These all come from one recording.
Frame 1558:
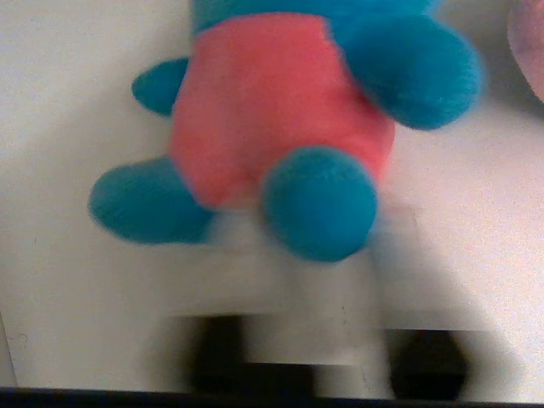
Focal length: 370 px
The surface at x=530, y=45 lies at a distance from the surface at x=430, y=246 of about 8.3 cm.
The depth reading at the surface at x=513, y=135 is 15.8 cm.
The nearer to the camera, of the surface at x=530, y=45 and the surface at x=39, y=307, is the surface at x=530, y=45.
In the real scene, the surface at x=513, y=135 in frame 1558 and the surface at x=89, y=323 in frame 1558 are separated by 21.5 cm, point to point.
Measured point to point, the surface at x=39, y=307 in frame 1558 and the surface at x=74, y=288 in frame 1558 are 1.7 cm apart.
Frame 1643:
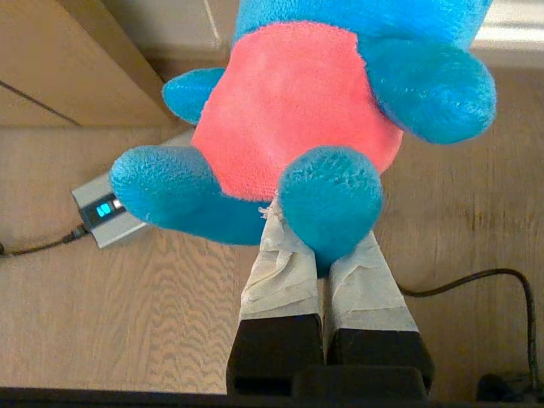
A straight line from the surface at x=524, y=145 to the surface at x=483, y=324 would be 31.0 cm long.
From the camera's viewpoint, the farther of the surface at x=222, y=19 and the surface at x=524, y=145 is the surface at x=524, y=145.
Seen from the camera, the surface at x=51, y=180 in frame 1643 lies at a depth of 61.4 cm.
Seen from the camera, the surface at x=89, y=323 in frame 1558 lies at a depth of 18.0 cm.
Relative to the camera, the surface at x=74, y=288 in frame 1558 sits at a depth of 18.4 cm.
